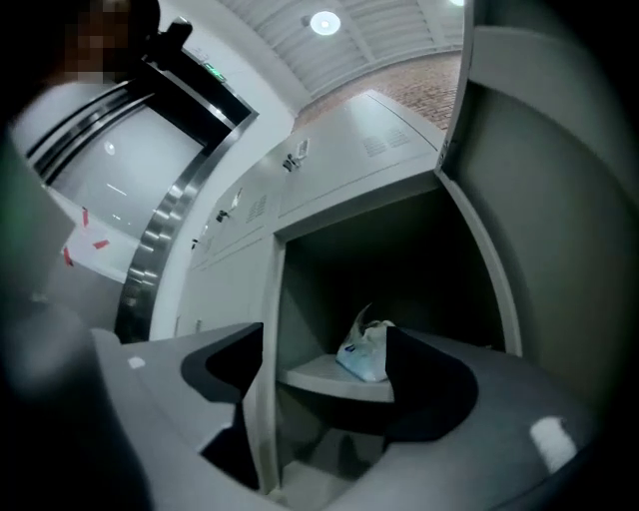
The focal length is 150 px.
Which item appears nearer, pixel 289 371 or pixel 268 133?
pixel 289 371

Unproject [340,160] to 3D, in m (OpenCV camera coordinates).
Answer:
(0.032, -0.151, 0.219)

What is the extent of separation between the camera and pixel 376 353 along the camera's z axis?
5.59 inches

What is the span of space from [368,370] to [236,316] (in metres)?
0.199

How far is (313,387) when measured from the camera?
0.147 m

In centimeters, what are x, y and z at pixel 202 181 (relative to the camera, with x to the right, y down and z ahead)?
(-68.6, -41.9, 68.9)

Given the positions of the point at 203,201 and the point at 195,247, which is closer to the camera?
the point at 195,247

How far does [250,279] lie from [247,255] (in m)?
0.056

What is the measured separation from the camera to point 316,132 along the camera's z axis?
0.335m

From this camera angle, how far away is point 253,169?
0.520 meters

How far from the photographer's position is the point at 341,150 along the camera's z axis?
231mm

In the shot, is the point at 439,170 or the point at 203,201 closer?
the point at 439,170

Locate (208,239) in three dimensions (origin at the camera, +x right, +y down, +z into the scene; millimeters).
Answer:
(-426, -55, 492)

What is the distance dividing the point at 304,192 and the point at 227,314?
245 millimetres

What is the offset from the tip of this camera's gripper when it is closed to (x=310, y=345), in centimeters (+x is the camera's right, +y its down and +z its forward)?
(-1.5, 13.3, 16.9)

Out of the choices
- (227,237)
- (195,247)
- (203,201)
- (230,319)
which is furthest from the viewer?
(203,201)

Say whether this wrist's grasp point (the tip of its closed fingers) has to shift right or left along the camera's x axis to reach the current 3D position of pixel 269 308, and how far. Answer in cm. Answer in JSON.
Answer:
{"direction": "left", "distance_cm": 6.2}

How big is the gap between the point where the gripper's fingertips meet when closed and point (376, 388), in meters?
0.106

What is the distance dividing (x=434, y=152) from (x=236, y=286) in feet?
1.140

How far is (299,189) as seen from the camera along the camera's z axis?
24.9 cm

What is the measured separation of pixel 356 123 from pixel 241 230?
34.3 centimetres

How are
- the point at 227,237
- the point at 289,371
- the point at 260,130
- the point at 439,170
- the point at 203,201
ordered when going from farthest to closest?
the point at 260,130 > the point at 203,201 > the point at 227,237 > the point at 289,371 > the point at 439,170

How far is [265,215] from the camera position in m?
0.281

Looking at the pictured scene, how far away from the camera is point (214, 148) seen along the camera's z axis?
937 millimetres

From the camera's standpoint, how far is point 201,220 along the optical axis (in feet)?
2.175

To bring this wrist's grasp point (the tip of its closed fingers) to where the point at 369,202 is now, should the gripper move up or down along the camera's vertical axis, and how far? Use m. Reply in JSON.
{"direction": "up", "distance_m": 0.116}

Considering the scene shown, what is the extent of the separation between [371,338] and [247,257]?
0.233 metres
